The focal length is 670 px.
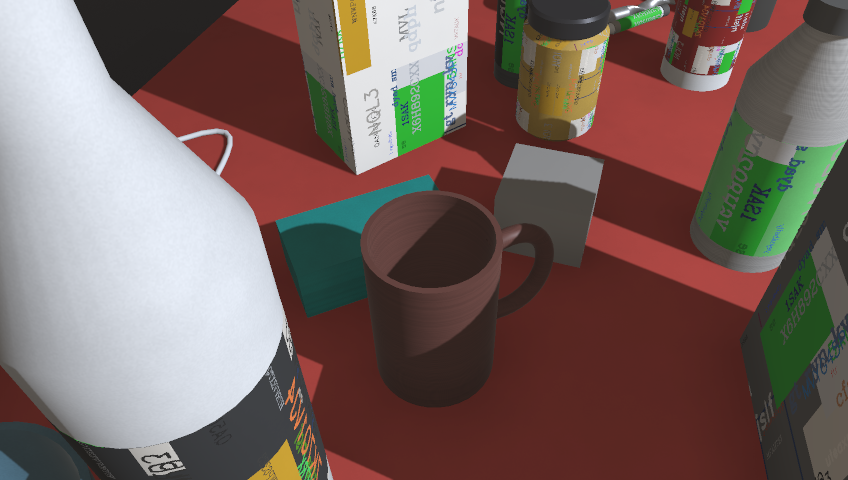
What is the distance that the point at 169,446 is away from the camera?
7.32 inches

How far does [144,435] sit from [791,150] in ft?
1.08

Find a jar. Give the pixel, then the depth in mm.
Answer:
(561, 66), 458 mm

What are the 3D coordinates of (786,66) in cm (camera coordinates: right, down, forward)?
(18.2, -8.7, 33.5)

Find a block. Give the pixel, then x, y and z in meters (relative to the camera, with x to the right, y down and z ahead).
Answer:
(550, 198), at (0.076, -0.025, 0.401)

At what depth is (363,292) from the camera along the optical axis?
40.5cm

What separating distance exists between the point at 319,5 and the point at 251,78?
0.19m

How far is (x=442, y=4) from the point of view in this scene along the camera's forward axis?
440mm

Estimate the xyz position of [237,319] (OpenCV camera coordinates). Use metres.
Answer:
(-0.049, 0.021, 0.176)

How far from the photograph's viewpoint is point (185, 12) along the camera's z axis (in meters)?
2.64

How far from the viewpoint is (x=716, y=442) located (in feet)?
1.11

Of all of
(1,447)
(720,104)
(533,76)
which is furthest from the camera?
(720,104)

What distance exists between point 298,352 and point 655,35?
44.6 centimetres

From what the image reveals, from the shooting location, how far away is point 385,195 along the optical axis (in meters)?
0.42

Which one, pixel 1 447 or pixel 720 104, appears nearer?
pixel 1 447

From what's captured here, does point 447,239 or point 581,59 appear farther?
point 581,59

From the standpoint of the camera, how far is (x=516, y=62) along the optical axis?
0.54 metres

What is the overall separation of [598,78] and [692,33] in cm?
10.7

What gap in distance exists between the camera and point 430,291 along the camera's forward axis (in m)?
0.29
